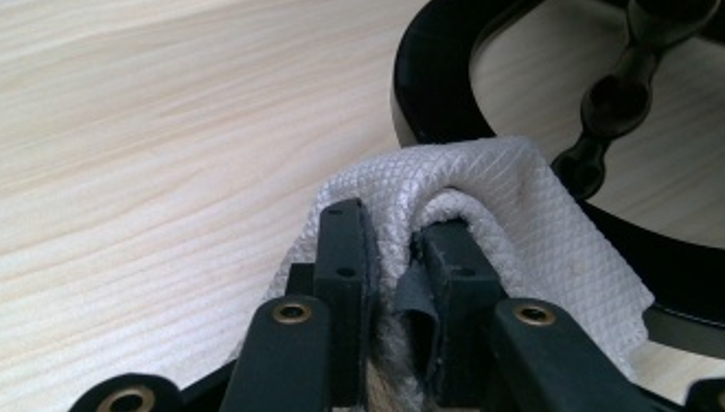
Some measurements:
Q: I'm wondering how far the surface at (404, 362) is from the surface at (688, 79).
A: 10.0 inches or so.
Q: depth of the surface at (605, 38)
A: Maybe 11.0 inches.
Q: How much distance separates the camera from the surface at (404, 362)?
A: 3.4 inches, roughly.
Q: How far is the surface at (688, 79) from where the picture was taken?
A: 10.1 inches or so.
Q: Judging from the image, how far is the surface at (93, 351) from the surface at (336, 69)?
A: About 7.2 inches apart.
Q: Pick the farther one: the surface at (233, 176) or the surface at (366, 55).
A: The surface at (366, 55), I'd say.
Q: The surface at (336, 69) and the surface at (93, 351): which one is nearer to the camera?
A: Closer: the surface at (93, 351)
